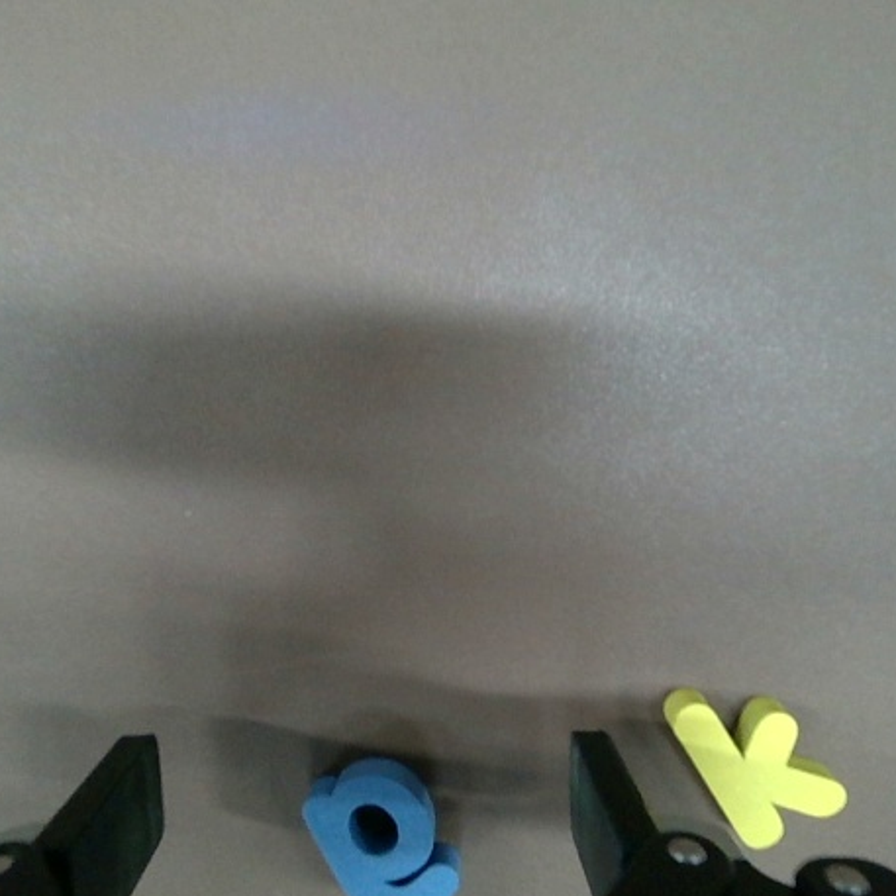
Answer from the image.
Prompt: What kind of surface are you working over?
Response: A plain, smooth grey surface

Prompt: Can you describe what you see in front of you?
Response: A blue letter-shaped piece sits between two black gripper fingers on a plain grey surface, with a yellow letter-shaped piece off to the right.

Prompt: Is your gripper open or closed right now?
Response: Open

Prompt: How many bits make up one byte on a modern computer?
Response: Eight bits

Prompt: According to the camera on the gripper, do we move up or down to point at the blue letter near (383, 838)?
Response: down

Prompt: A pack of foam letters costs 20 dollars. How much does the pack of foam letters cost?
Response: 20 dollars

